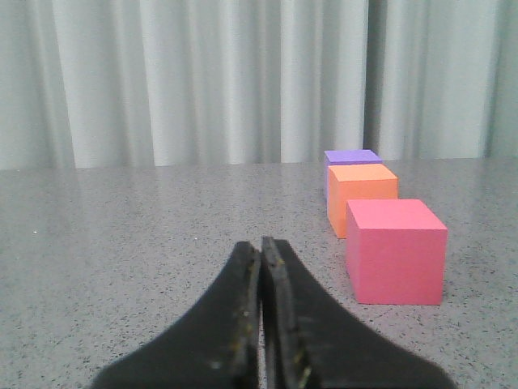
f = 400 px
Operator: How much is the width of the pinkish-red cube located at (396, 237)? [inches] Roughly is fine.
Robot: I'd estimate 3 inches.
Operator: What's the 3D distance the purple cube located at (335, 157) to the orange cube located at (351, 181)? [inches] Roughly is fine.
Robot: Best guess: 4 inches.
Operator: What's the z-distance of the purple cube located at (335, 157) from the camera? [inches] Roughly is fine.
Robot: 19 inches, roughly.
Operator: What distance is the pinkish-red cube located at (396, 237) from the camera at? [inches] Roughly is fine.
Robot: Its depth is about 11 inches.
